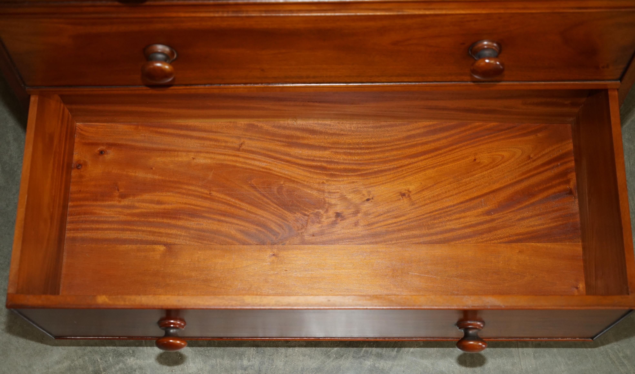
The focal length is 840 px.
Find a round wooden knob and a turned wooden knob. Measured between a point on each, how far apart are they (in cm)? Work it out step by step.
Round wooden knob: pixel (158, 64), depth ≈ 124.8 cm
Turned wooden knob: pixel (486, 60), depth ≈ 124.5 cm
Difference across the image ≈ 48.7 cm
Depth difference = 124.8 - 124.5 = 0.3 cm
Straight-line distance = sqrt(difference across the image^2 + depth difference^2) = sqrt(48.7^2 + 0.3^2) = 48.7 cm
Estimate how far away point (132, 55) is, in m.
1.285
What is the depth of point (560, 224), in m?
1.472
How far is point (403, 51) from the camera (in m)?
1.279
